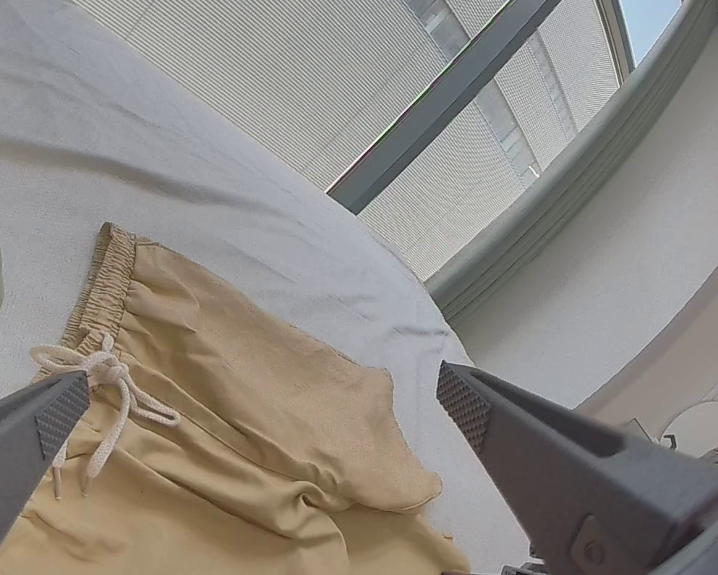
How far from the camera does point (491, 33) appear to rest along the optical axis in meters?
1.27

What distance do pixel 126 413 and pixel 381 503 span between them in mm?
268

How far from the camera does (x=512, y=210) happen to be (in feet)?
5.94

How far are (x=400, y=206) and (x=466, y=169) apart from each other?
1.143 feet

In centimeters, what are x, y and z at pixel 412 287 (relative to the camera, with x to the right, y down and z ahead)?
(19.2, 0.2, 139.0)

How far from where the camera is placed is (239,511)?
0.843 ft

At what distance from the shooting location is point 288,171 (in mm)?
1165

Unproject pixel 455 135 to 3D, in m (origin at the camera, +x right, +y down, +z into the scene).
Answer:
(0.418, -0.593, 1.459)

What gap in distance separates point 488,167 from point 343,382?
1.46m

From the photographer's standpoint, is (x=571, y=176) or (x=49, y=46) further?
(x=571, y=176)

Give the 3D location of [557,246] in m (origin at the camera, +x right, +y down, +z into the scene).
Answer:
(1.082, -0.171, 2.000)

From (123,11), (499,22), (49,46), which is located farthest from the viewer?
(499,22)

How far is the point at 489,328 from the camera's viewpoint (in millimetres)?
2087

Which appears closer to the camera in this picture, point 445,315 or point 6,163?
point 6,163

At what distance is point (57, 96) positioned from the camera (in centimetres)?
33.9

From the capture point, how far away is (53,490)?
0.16 metres

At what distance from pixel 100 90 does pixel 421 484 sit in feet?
2.39

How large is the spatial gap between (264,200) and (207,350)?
52.3cm

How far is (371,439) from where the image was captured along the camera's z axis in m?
0.42

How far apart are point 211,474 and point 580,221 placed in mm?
2200

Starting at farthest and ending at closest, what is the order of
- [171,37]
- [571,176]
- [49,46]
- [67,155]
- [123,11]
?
[571,176] → [171,37] → [123,11] → [49,46] → [67,155]

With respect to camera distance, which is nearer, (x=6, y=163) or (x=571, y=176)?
(x=6, y=163)

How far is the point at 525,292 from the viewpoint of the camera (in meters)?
2.04
